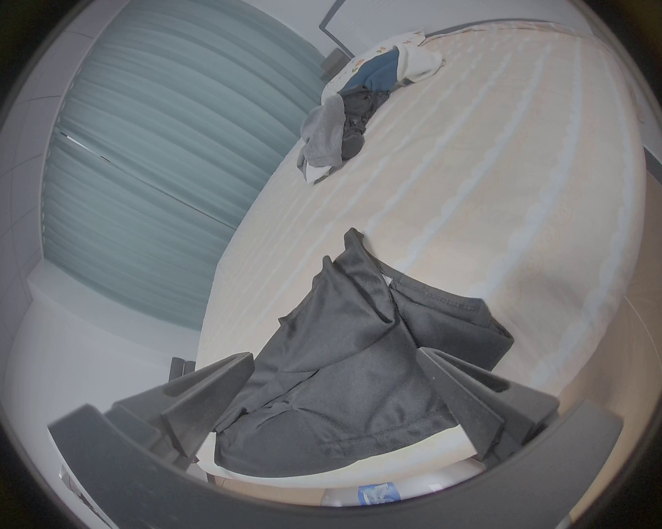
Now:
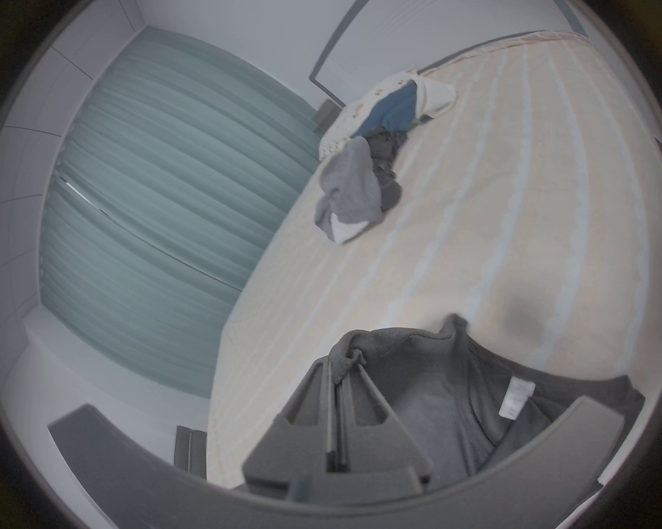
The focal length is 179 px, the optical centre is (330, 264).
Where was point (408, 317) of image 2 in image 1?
[333, 233]
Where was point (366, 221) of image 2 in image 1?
[329, 166]
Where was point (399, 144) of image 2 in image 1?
[379, 102]
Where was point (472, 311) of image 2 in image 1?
[369, 229]
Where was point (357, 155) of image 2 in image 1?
[329, 111]
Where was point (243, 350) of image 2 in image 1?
[232, 275]
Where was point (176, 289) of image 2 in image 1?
[175, 227]
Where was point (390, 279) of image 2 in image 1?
[332, 209]
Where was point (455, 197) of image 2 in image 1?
[392, 150]
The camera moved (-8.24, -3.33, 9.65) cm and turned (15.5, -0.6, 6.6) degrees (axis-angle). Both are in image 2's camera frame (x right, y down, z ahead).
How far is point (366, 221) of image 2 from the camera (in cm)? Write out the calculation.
Same point in image 1: (329, 166)
Lens distortion: too large to triangulate
Depth ≈ 31.0 cm
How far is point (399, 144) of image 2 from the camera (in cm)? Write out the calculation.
Same point in image 1: (379, 102)
Lens distortion: too large to triangulate
Depth ≈ 38.7 cm
